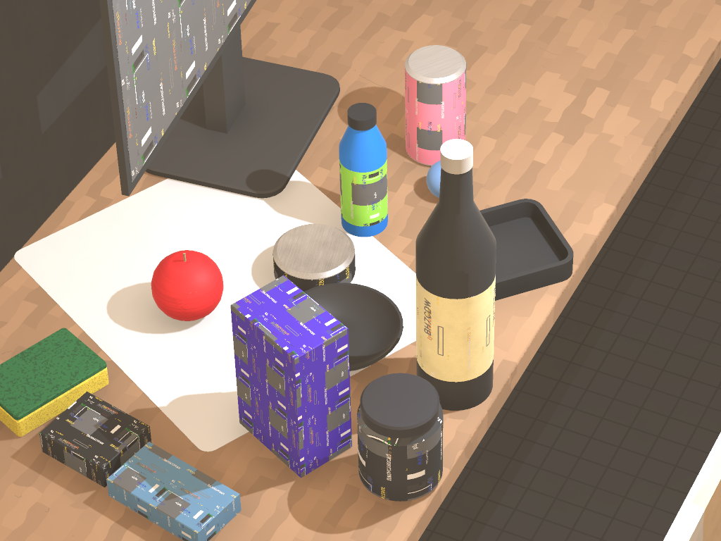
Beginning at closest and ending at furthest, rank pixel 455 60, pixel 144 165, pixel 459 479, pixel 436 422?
pixel 436 422 < pixel 144 165 < pixel 455 60 < pixel 459 479

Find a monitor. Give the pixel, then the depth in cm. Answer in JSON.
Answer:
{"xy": [228, 113], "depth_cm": 266.1}

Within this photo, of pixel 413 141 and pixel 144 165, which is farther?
pixel 413 141

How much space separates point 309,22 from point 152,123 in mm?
470

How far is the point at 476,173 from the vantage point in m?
2.628

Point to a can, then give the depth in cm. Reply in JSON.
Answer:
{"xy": [434, 101], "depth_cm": 257.2}

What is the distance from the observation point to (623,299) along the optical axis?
12.462 feet

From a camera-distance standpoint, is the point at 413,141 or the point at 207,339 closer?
the point at 207,339

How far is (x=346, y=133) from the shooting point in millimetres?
2486

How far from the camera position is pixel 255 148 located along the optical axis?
265.2 cm

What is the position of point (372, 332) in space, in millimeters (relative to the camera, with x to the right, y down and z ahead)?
(12, 62, 2441)

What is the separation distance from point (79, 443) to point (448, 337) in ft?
1.202

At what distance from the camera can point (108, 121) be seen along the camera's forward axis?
3.163 m

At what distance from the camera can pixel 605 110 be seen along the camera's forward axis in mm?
2704

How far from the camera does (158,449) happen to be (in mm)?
2299

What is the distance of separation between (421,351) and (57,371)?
14.18 inches

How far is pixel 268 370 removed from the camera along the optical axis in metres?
2.247

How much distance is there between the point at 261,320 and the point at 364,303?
0.246 metres

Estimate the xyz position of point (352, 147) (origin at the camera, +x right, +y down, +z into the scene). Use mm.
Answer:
(-8, -127, 2482)
